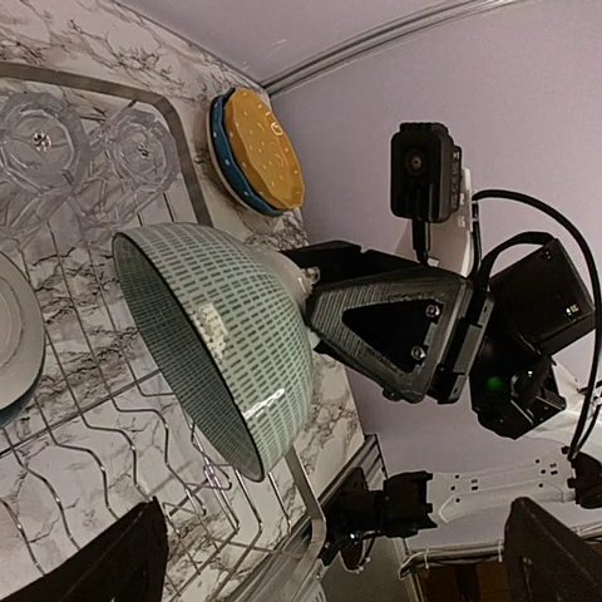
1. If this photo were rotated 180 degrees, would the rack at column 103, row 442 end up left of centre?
no
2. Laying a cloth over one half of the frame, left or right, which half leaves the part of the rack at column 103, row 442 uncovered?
right
